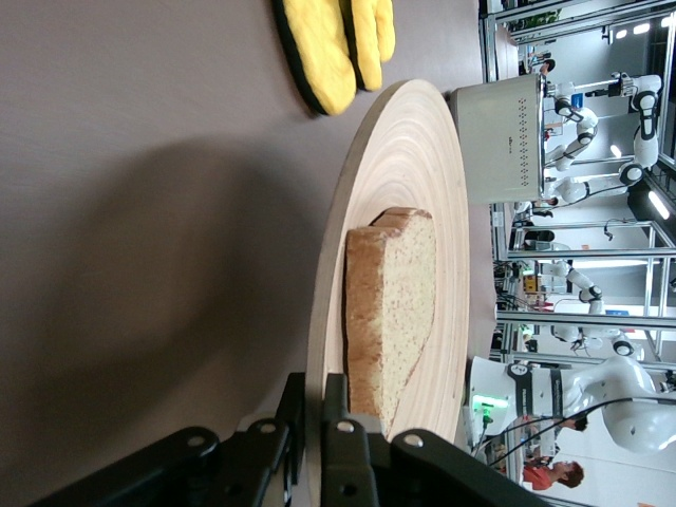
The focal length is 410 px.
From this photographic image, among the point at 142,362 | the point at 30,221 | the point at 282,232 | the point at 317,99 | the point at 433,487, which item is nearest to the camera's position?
the point at 433,487

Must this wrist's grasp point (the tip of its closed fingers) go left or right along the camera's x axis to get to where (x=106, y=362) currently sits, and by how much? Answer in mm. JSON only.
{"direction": "left", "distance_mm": 94}

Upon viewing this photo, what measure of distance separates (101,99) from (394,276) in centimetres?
15.7

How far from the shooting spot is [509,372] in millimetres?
1022

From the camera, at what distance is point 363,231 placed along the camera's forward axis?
18.7 centimetres

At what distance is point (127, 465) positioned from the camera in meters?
0.099

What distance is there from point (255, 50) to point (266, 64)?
14 mm

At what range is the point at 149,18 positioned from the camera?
8.05 inches

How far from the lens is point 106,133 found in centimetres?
18.2

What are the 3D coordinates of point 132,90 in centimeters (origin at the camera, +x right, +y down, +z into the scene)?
(-10.0, -8.1, 19.5)

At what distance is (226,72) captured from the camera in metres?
0.254

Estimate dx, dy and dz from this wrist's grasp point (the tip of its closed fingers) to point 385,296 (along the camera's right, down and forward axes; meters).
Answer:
(0.031, -0.044, 0.030)

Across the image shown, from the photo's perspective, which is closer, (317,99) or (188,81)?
(188,81)

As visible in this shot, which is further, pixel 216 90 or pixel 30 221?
pixel 216 90

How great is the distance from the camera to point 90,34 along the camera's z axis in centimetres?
17.7

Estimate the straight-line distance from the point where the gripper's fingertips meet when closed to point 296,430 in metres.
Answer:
0.035

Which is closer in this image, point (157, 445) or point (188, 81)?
point (157, 445)

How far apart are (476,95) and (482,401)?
0.695m

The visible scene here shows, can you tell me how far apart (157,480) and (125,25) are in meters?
0.198

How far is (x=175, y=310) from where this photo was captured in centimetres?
21.6

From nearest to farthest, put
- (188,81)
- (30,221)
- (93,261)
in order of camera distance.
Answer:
1. (30,221)
2. (93,261)
3. (188,81)

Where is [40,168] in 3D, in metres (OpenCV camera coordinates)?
(-0.117, -0.035, 0.158)

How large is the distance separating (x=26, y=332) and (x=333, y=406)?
119 millimetres

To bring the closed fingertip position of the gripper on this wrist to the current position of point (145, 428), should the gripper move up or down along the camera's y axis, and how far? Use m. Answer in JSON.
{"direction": "down", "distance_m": 0.020}

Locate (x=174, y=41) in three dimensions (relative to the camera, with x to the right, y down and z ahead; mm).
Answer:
(-90, -116, 219)

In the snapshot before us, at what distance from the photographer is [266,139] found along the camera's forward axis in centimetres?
29.1

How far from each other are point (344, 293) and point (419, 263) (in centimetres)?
7.3
